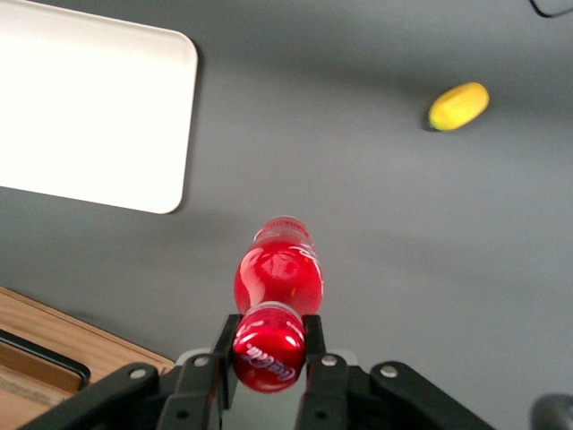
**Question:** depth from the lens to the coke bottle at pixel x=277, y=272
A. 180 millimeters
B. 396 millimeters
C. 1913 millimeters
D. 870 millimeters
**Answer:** A

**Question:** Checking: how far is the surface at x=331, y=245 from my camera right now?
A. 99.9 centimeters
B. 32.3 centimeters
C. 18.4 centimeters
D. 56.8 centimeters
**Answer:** D

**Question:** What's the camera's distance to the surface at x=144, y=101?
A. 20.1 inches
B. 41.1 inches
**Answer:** A

